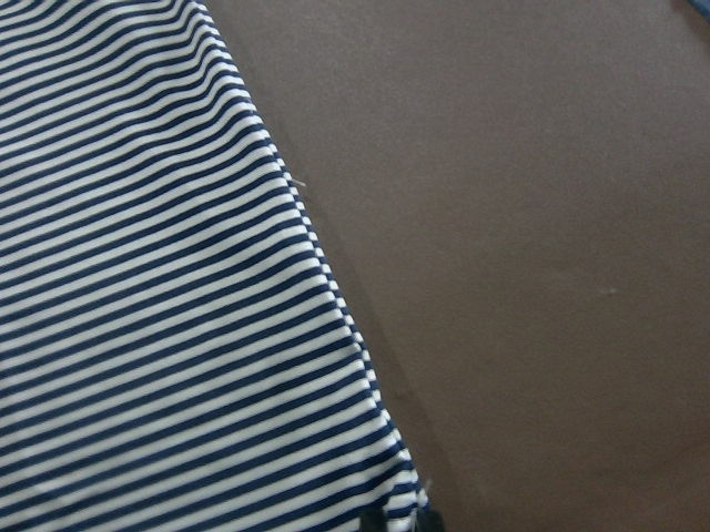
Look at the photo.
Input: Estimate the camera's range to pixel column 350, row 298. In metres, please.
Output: 0.175 metres
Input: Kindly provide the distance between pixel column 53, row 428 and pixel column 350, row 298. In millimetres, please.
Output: 105 millimetres
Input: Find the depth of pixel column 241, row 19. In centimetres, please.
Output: 20.6 centimetres
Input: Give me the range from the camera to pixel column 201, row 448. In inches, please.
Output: 6.3 inches
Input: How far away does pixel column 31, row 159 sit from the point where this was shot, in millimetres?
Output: 196 millimetres
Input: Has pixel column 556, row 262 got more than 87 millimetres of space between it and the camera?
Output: yes
